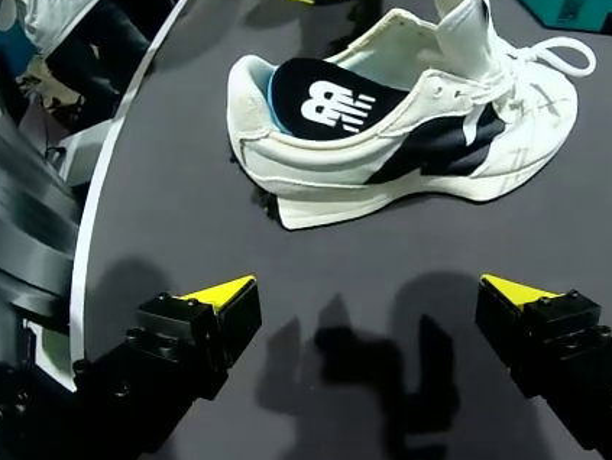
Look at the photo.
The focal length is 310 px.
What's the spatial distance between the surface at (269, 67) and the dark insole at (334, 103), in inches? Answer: 1.8 inches
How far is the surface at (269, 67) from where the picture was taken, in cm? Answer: 16.1 centimetres
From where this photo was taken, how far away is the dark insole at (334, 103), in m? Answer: 0.177 metres
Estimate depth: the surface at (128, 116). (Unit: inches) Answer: 14.4 inches
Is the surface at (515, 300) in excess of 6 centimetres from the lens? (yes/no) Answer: yes
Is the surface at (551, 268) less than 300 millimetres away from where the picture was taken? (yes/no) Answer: yes
